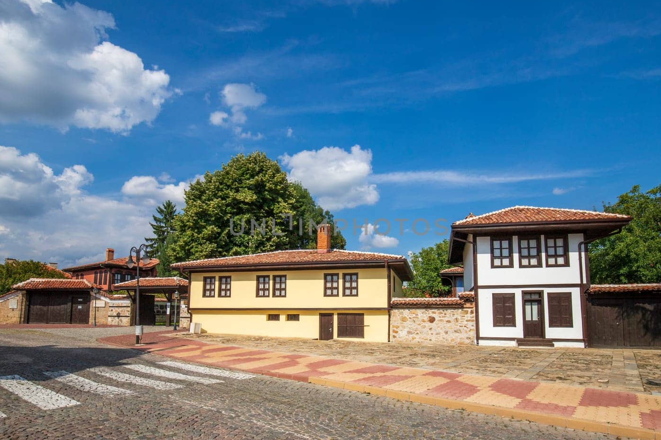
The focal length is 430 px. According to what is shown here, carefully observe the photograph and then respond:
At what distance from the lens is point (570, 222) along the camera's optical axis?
19010 mm

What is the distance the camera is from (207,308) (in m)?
25.1

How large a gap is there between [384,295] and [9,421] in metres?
17.3

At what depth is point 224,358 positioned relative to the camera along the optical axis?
49.2 ft

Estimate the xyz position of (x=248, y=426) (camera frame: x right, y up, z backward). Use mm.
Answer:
(-1263, -3202, -6708)

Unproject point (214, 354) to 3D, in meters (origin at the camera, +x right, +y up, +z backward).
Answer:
(-4.22, -4.94, -15.87)

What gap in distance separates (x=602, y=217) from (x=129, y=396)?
63.1 ft

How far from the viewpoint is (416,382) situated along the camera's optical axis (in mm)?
10682

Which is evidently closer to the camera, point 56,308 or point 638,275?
point 638,275

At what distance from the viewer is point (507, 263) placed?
2041cm

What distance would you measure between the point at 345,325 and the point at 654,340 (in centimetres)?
1373

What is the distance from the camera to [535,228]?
1965cm

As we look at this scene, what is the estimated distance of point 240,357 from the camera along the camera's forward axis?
15.3 meters

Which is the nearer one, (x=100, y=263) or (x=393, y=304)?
(x=393, y=304)

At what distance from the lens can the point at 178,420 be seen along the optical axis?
6882 mm

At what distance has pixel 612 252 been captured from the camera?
951 inches

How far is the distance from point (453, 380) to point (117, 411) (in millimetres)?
7742

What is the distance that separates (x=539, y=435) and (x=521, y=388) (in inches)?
135

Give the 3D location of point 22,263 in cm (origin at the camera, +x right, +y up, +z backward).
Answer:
(-2920, -413, -4173)

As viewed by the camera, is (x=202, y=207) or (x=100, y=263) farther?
(x=100, y=263)

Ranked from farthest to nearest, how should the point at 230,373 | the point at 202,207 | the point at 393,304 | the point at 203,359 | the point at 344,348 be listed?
the point at 202,207
the point at 393,304
the point at 344,348
the point at 203,359
the point at 230,373

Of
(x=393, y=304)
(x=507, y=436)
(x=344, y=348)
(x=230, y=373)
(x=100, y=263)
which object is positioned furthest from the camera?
(x=100, y=263)

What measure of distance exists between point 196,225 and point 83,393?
24580mm
